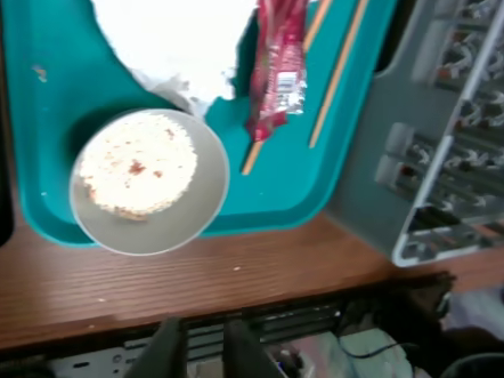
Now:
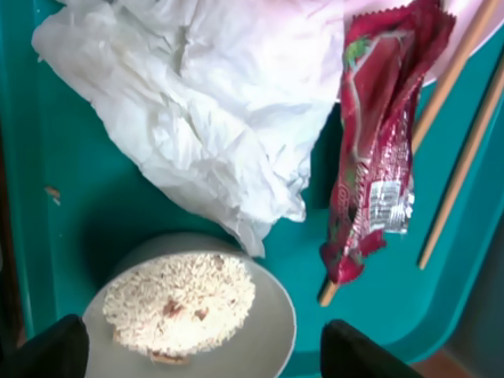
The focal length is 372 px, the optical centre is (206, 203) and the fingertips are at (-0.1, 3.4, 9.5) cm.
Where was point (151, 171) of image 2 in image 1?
[123, 53]
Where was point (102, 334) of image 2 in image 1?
[80, 194]
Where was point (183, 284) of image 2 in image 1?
[145, 149]
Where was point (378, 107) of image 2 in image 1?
[282, 10]
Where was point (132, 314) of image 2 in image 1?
[105, 174]
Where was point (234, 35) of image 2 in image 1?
out of view
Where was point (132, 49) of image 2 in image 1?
out of view
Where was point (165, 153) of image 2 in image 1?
[136, 37]
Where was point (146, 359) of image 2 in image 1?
[114, 216]
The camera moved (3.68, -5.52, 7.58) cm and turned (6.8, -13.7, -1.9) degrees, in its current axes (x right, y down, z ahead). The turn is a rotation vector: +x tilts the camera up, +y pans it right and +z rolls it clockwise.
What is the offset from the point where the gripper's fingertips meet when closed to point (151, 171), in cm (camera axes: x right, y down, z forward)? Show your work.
Same point in image 1: (123, 53)
Lens distortion: small
Corrected for the turn = (123, 53) rotated by (-6.8, 13.7, 1.9) degrees = (219, 104)
Disparity in x = 219 - 151 = 68 px
Pixels from centre = 219 - 206 = 13 px
Depth = (focal length · move right - pixels from centre · move ahead) / disparity = (372 · 3.68 - 13 · 7.58) / 68 = (1368.96 - 98.54) / 68 = 1270.42 / 68 = 18.7 cm
Right of the camera = (x - centre x) · depth / focal length = (151 - 206) · 18.7 / 372 = -2.8 cm
Down from the camera = (y - centre y) · depth / focal length = (171 - 203) · 18.7 / 372 = -1.6 cm
Offset = (right, down, depth) - fingertips = (-2.8, -1.6, 18.7) - (-0.1, 3.4, 9.5) = (-2.7, -5.0, 9.2) cm
If I closed now, would that point be between the fingertips? no
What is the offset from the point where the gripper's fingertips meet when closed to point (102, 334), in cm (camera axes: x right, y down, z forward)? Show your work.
Same point in image 1: (80, 194)
Lens distortion: small
Corrected for the turn = (80, 194) rotated by (-6.8, 13.7, 1.9) degrees = (173, 235)
Disparity in y = 235 - 334 = -99 px
Pixels from centre = 235 - 203 = 32 px
Depth = (focal length · move down - pixels from centre · move ahead) / disparity = (372 · (-5.52) - 32 · 7.58) / (-99) = (-2053.44 - 242.56) / (-99) = -2296 / (-99) = 23.2 cm
Right of the camera = (x - centre x) · depth / focal length = (102 - 206) · 23.2 / 372 = -6.5 cm
Down from the camera = (y - centre y) · depth / focal length = (334 - 203) · 23.2 / 372 = 8.2 cm
Offset = (right, down, depth) - fingertips = (-6.5, 8.2, 23.2) - (-0.1, 3.4, 9.5) = (-6.4, 4.8, 13.7) cm
If I closed now, would that point be between the fingertips? no
